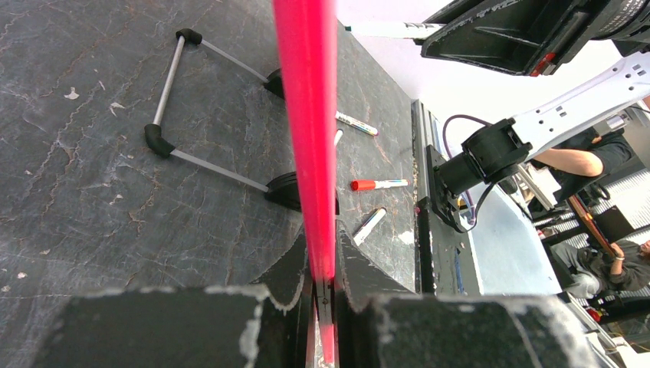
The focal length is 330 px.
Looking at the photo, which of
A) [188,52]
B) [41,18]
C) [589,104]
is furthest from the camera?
[589,104]

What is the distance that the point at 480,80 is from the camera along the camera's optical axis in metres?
0.79

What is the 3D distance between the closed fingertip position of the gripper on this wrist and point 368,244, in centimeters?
21.5

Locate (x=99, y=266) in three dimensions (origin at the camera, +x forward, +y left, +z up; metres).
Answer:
(0.173, 0.122, -0.042)

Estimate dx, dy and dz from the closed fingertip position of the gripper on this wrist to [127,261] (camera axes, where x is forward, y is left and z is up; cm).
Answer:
(3.4, 11.1, -2.4)

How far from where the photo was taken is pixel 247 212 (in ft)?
0.86

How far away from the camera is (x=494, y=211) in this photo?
0.79m

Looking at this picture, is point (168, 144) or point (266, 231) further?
point (266, 231)

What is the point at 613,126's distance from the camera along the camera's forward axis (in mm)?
984

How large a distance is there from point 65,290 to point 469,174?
54.5 cm

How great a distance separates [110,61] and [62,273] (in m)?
0.16

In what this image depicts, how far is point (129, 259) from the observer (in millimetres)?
185

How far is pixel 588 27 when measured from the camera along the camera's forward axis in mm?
215

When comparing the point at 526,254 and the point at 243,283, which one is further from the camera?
the point at 526,254

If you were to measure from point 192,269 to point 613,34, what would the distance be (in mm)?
336

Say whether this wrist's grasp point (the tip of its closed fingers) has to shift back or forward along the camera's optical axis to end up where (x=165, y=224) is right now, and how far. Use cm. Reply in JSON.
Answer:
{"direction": "forward", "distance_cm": 6.1}

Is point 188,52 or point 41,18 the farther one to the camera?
point 188,52

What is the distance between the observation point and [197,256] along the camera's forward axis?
0.702ft

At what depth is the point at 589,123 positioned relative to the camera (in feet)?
1.58

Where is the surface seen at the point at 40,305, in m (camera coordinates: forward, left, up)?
(0.149, 0.132, -0.054)

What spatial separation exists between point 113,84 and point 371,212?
0.916 feet

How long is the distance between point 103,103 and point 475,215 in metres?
0.56

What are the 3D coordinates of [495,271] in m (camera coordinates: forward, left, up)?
(0.593, -0.296, -0.154)

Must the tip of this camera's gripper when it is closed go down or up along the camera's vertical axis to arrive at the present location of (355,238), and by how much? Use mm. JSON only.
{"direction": "down", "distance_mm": 36}

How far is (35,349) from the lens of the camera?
0.14 meters

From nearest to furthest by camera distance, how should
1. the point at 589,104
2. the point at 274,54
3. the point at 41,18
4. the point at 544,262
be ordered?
the point at 41,18
the point at 274,54
the point at 589,104
the point at 544,262

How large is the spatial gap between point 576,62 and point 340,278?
2.871ft
